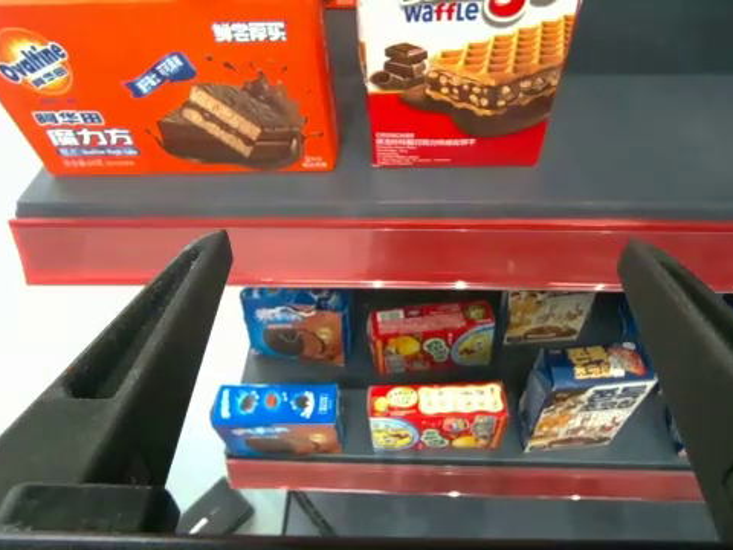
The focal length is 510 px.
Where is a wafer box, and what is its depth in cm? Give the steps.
Pixel: (461, 58)
Endpoints: (367, 83), (559, 83)
Apparent size = 559 − 367 = 192 px
True size ≈ 9.3 cm
Depth = focal length × true size ÷ apparent size = 510 × 9.3 ÷ 192 = 24.7 cm
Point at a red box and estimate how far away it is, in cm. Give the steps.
Pixel: (431, 414)
Endpoints: (370, 417), (507, 415)
Apparent size = √((507 − 370)² + (417 − 415)²) = 137 px
True size ≈ 14.1 cm
Depth = focal length × true size ÷ apparent size = 510 × 14.1 ÷ 137 = 52.5 cm
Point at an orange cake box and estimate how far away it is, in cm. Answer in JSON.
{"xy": [145, 86], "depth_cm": 25.2}
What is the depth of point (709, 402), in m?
0.093
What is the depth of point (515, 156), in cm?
28.1
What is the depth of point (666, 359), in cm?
10.7
